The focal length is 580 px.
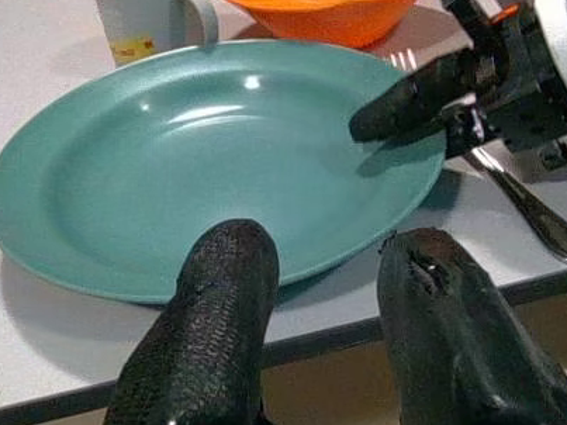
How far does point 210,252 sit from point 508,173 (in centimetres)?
24.9

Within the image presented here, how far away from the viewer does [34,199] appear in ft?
0.918

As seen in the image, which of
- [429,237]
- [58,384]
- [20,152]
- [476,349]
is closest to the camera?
[476,349]

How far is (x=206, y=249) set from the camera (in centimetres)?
8.3

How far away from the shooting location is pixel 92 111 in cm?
34.0

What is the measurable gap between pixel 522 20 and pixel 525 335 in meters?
0.208

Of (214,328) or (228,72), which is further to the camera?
(228,72)

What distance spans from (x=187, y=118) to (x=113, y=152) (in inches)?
2.09

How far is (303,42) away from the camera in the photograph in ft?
1.199

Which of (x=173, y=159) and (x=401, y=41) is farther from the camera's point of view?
(x=401, y=41)

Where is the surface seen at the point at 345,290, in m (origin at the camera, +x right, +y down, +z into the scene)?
(0.027, 0.034, 0.245)

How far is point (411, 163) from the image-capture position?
0.269 m

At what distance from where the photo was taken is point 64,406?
22.8cm

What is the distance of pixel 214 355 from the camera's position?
0.206 feet

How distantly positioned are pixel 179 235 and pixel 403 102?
4.85 inches

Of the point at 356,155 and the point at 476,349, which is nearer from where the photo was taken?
the point at 476,349

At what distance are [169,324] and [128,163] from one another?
0.272m

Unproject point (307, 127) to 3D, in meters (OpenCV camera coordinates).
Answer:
(0.014, -0.049, 0.335)

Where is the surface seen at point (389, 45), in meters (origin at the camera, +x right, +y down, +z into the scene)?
(0.082, -0.129, 0.441)

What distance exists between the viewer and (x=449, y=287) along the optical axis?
0.074 metres

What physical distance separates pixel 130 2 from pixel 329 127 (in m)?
0.162

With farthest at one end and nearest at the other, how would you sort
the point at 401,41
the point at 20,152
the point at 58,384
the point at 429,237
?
the point at 401,41 > the point at 20,152 > the point at 58,384 > the point at 429,237

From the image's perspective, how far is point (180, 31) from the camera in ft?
1.301
